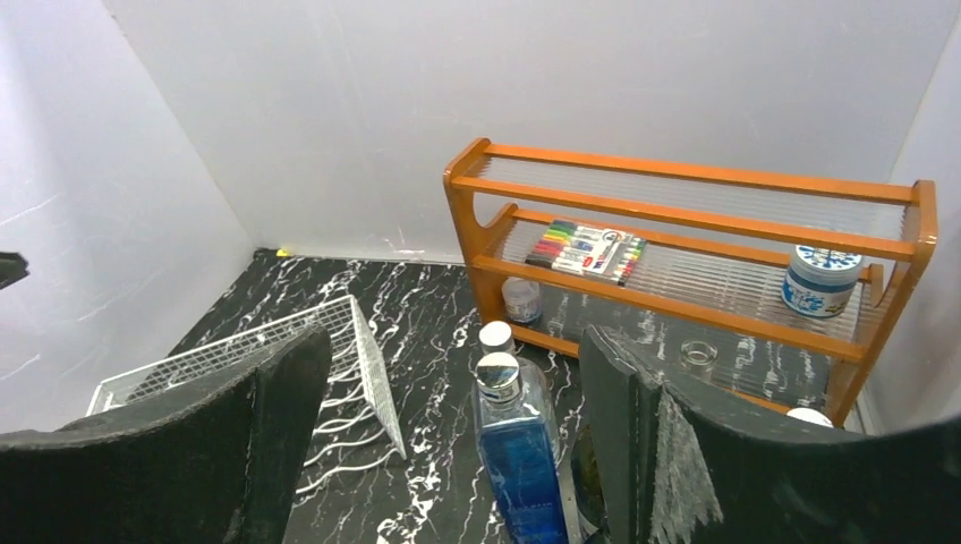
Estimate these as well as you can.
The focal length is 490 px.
The remaining forward travel before the fingers are even with the rack located at (719,218) is 26.6 cm.
From the end effector fingertips to the white cap located at (495,337) it is 35.1 cm.
Straight-line range from the fingertips to the bottle located at (511,399): 23.3 cm.
Measured left/right from the fingertips, the rack located at (719,218) sits 24.4 cm to the right.
